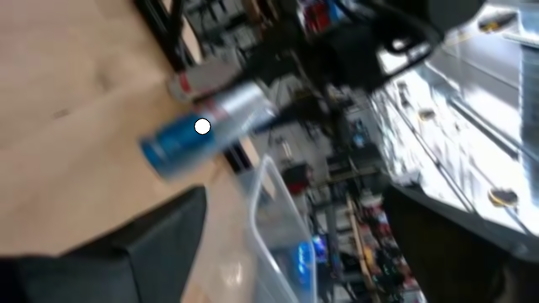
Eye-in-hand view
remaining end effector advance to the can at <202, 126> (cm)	15
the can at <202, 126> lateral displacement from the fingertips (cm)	left: 7
